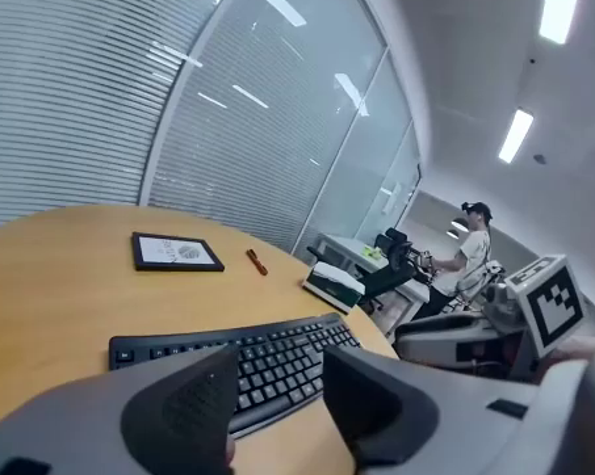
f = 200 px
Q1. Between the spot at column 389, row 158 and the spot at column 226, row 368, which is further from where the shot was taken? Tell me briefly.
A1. That would be the spot at column 389, row 158.

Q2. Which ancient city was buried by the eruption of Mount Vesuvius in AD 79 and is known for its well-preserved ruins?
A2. Pompeii

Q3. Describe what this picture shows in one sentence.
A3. A gripper reaches over a wooden table holding a black keyboard, a framed picture and a few small items, with a person in a cap standing in the office behind.

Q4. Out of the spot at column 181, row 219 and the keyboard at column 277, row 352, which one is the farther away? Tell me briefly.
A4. The spot at column 181, row 219 is the farther one.

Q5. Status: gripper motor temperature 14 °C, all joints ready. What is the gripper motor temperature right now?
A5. 14 °C

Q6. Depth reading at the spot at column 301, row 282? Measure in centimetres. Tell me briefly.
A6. Around 61.3 centimeters.

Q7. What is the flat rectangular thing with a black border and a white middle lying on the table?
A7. It looks like a framed picture with a black frame.

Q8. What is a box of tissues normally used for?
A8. It holds soft paper sheets that people pull out to wipe their nose, hands or small spills.

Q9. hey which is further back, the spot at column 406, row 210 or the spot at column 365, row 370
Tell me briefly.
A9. That's the spot at column 406, row 210.

